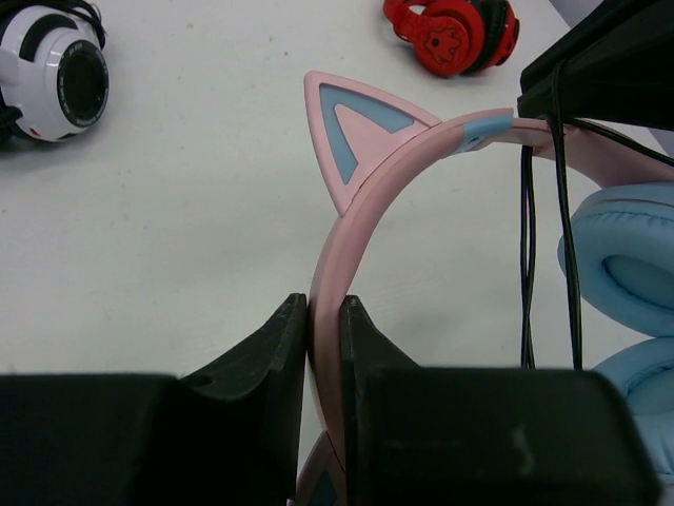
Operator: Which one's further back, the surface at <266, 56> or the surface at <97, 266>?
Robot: The surface at <266, 56>
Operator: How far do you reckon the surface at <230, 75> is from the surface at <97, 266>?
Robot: 24.3 centimetres
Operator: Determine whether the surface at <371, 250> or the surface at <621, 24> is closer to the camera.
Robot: The surface at <621, 24>
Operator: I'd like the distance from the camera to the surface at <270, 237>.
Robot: 36.3 centimetres
